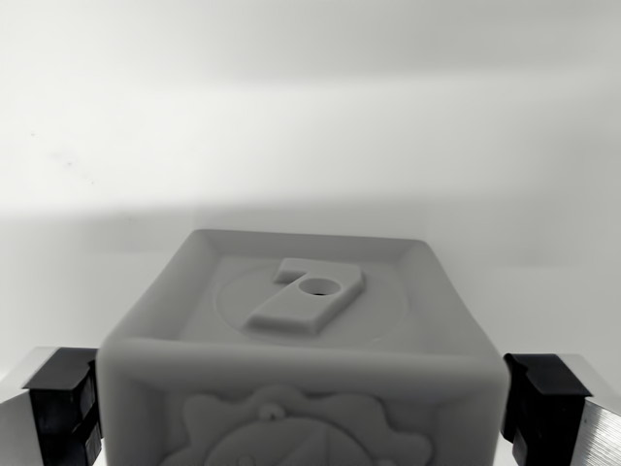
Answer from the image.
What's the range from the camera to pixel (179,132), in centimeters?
11 centimeters
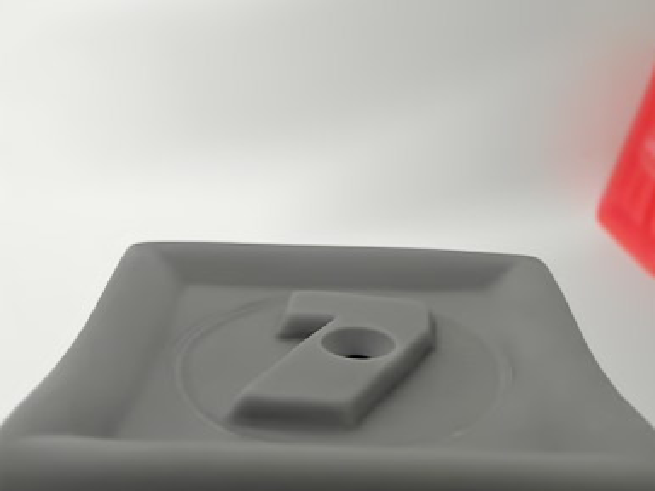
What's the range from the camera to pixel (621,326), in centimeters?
26 centimeters
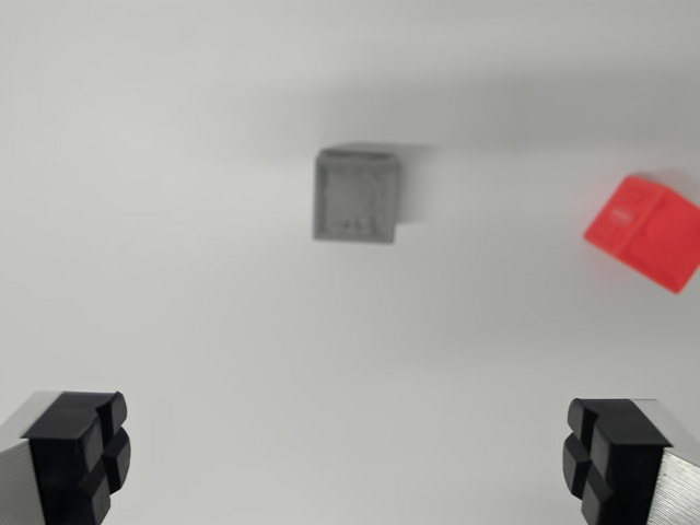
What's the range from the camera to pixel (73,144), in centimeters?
40 centimeters
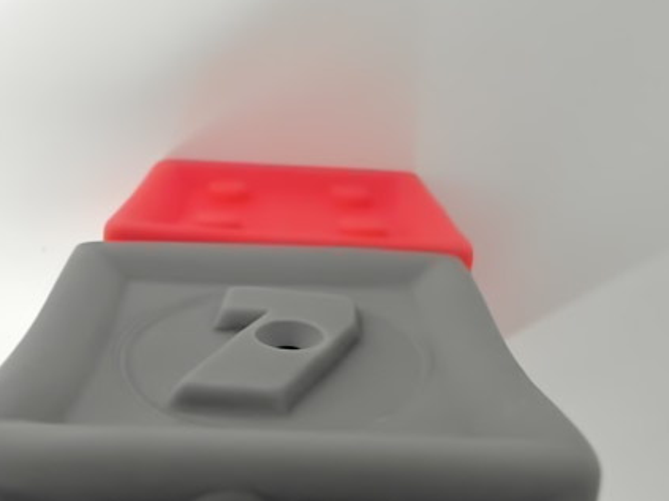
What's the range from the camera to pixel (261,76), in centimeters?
16 centimeters
